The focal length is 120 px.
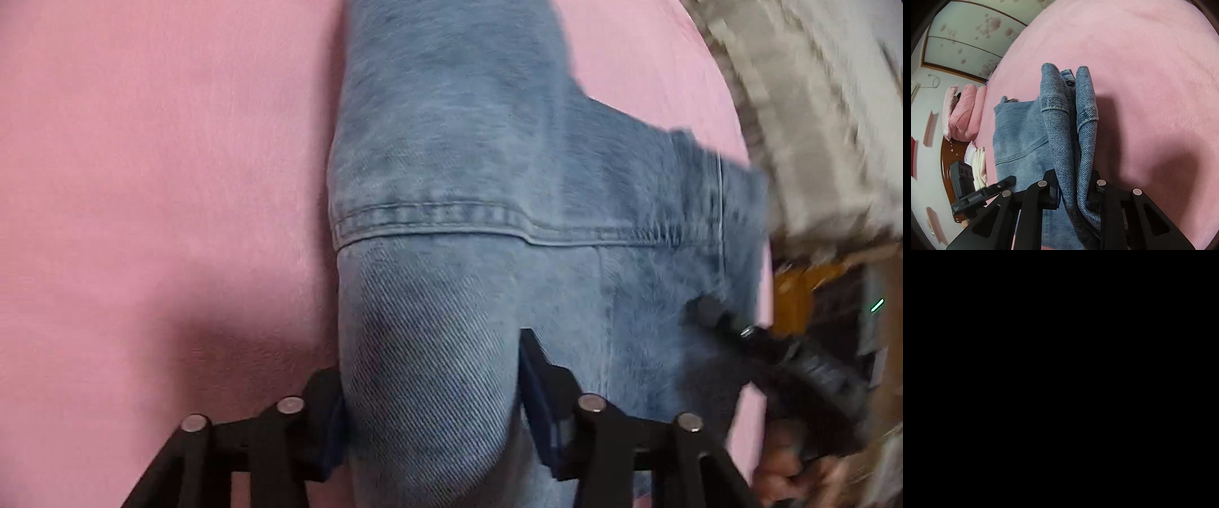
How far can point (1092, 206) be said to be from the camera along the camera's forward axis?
0.213 feet
